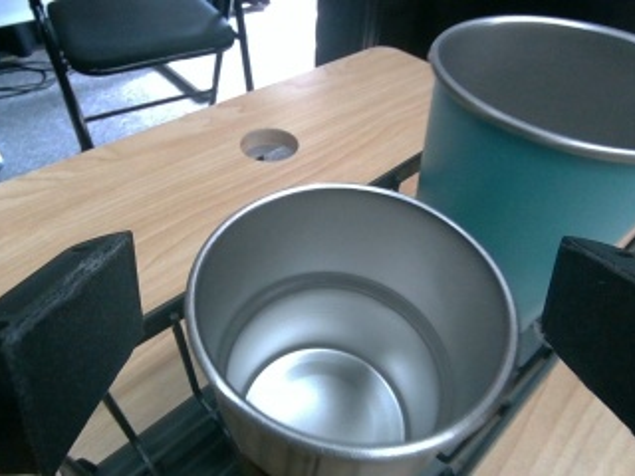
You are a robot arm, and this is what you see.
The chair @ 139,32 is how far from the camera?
36.0 inches
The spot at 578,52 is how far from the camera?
6.2 inches
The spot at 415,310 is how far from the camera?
5.7 inches
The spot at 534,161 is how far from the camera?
4.4 inches
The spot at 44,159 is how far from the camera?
51.2 inches
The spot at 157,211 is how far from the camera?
12.0 inches
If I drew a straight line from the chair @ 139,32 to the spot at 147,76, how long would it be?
32.0 inches
